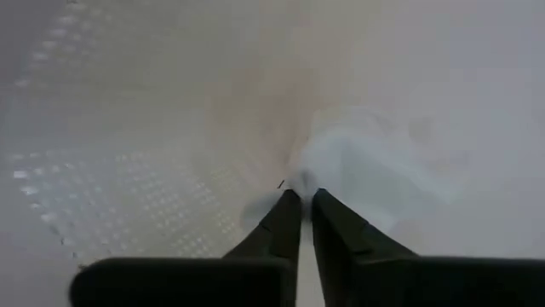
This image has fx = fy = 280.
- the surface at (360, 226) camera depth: 74mm
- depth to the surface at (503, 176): 186mm
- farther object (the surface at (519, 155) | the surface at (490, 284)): the surface at (519, 155)
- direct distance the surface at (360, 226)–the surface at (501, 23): 197mm
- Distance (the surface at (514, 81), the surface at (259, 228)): 206mm
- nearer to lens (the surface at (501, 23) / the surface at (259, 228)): the surface at (259, 228)
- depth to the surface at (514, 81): 181mm
